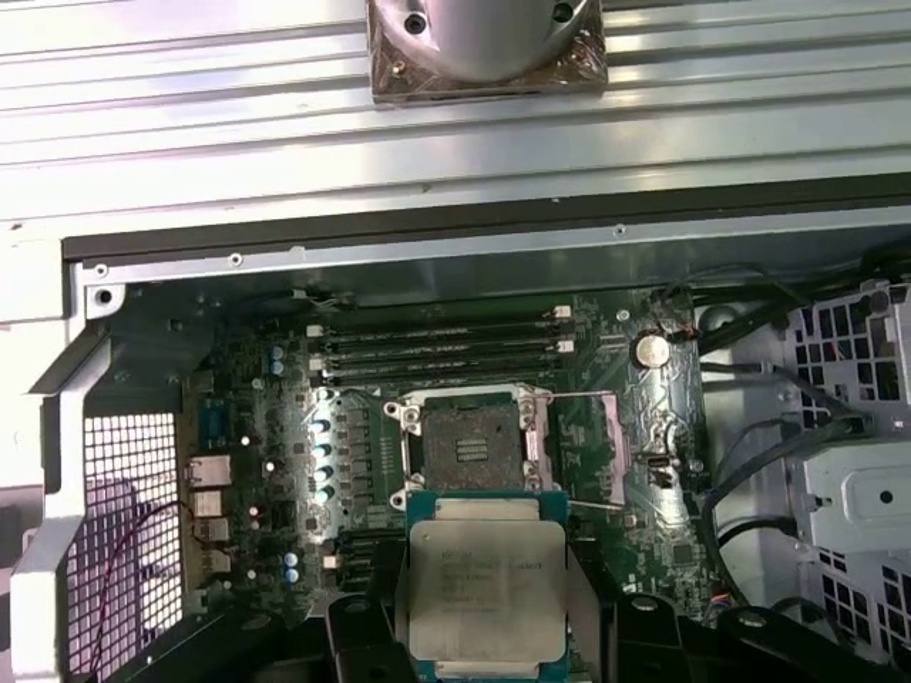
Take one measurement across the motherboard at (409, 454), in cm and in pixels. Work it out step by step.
True size ~ 29.8 cm
Edge pixels: (194, 457), (703, 452)
Size in pixels = sqrt((703 - 194)**2 + (457 - 452)**2) = 509 px
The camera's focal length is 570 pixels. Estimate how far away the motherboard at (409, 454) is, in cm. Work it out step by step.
Distance from the camera = focal length * true size / size in pixels = 570 * 29.8 / 509 = 33.4 cm
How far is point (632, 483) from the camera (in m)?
0.34
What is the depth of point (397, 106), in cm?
38.4
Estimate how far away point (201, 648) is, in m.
0.10
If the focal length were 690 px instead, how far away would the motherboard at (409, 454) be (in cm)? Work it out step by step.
Distance from the camera = focal length * true size / size in pixels = 690 * 29.8 / 509 = 40.4 cm
